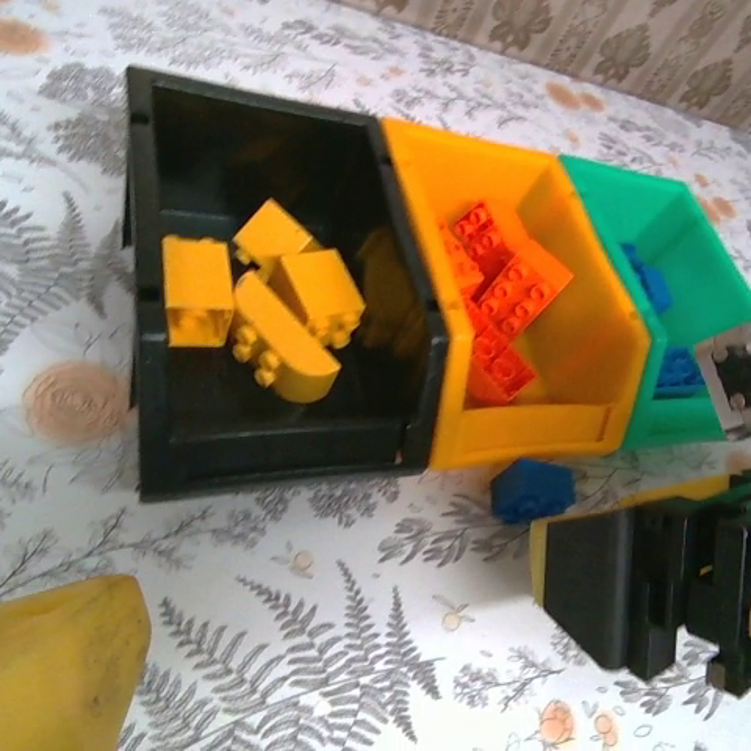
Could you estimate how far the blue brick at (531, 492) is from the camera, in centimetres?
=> Roughly 29.6cm from the viewpoint.
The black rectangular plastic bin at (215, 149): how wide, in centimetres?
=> Something like 11.8cm.
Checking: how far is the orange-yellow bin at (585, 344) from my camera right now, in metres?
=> The camera is 0.346m from the orange-yellow bin at (585, 344).
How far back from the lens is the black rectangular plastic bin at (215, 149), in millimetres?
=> I'd estimate 298mm.
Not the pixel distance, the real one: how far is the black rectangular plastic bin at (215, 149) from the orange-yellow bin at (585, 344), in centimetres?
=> I get 22.0cm.
